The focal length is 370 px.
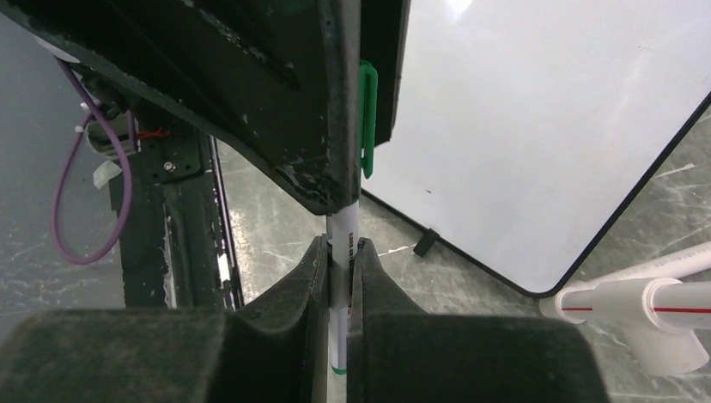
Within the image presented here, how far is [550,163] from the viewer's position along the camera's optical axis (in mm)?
336

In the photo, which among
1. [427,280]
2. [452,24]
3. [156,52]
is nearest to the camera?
[156,52]

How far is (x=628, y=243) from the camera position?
40.7cm

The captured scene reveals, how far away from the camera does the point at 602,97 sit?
1.023 feet

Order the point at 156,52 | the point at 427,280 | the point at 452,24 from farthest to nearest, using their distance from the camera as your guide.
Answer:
1. the point at 427,280
2. the point at 452,24
3. the point at 156,52

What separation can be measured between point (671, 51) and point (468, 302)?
0.931 feet

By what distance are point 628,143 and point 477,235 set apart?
0.494 ft

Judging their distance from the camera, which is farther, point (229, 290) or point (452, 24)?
point (229, 290)

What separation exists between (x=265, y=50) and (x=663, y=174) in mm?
521

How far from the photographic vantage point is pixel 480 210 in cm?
36.6

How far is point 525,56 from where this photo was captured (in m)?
0.328

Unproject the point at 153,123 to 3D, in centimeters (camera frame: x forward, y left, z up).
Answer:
(45.4, 24.7, 9.5)

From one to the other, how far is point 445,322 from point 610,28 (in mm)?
368

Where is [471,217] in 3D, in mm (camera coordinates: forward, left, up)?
(371, -116, -16)

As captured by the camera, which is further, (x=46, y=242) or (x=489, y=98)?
(x=46, y=242)

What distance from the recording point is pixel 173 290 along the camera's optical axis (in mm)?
411

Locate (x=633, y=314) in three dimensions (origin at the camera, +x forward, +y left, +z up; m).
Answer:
(0.236, -0.179, -0.072)

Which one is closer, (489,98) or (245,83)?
(245,83)

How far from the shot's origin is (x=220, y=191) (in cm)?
44.5

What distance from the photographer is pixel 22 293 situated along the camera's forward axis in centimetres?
42.0

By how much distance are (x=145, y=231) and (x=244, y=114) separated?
1.365 feet

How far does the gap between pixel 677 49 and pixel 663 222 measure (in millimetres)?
211

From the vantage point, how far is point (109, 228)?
0.436 metres
